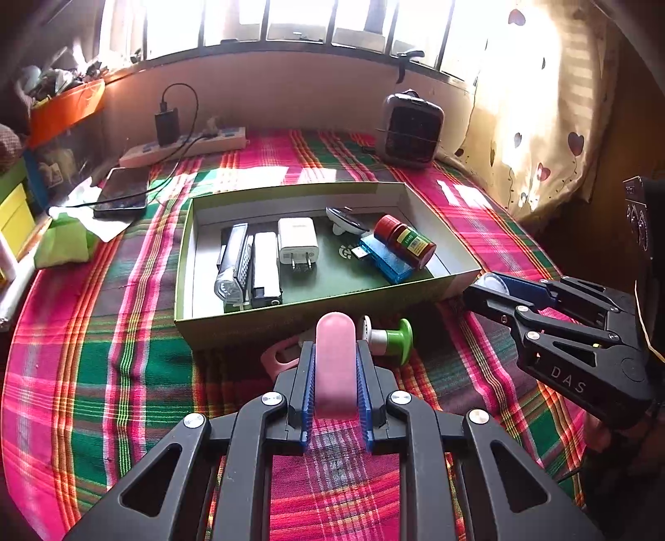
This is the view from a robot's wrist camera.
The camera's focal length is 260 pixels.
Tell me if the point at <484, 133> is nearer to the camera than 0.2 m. No
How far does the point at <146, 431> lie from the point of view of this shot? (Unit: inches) 4.3 in
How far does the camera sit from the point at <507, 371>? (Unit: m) 0.174 m
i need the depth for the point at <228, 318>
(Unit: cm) 13.9 cm
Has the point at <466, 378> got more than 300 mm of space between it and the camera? No
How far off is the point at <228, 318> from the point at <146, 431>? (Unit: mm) 98 mm
